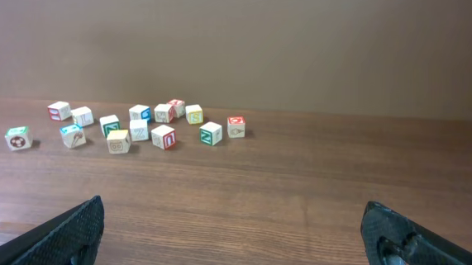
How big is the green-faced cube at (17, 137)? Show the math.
Real size ≈ 3.9 cm
Edge pixels: (16, 127), (20, 149)
Apparent size = √((20 − 16)² + (149 − 127)²) = 22 px
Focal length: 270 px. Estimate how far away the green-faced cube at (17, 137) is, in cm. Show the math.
Depth = focal length × real size / apparent size = 270 × 3.9 / 22 = 47.9 cm
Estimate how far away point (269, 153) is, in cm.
46.8
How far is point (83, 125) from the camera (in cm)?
54.3
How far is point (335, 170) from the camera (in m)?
0.427
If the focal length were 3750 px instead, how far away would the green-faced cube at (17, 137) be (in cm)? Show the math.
Depth = focal length × real size / apparent size = 3750 × 3.9 / 22 = 664.8 cm
